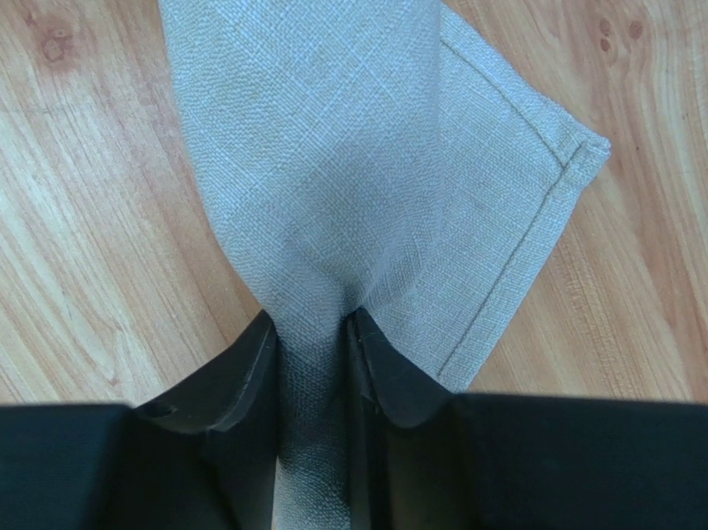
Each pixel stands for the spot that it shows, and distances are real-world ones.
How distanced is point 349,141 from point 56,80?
0.085m

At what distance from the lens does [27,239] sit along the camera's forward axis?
13.4cm

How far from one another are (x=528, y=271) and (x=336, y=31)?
0.319 feet

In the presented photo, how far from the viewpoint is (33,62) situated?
0.417 feet

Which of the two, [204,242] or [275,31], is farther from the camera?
[204,242]

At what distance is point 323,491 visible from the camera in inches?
4.97

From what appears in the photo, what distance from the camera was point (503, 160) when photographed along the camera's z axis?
15.6cm

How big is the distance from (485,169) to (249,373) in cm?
10.0

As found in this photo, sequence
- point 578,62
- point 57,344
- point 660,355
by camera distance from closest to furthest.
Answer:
point 57,344 → point 578,62 → point 660,355

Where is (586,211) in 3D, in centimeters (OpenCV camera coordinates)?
(7.8, -1.8, 17.1)

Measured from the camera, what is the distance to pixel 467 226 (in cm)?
15.7

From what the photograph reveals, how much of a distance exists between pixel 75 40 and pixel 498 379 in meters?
0.170

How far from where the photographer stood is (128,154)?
0.137m

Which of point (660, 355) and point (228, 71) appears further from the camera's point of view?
point (660, 355)

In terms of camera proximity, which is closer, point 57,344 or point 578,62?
point 57,344

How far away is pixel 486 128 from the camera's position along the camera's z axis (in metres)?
0.153

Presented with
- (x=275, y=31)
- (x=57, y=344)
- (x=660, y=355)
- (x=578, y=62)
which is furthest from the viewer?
(x=660, y=355)

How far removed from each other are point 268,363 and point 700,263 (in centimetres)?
16.2

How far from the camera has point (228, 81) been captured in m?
0.117

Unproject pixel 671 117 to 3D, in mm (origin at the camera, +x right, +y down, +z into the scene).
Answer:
(106, -50, 171)

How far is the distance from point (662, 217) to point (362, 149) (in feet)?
0.383

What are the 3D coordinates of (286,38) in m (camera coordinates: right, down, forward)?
(-0.017, -0.055, 0.117)

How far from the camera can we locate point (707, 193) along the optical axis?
179mm
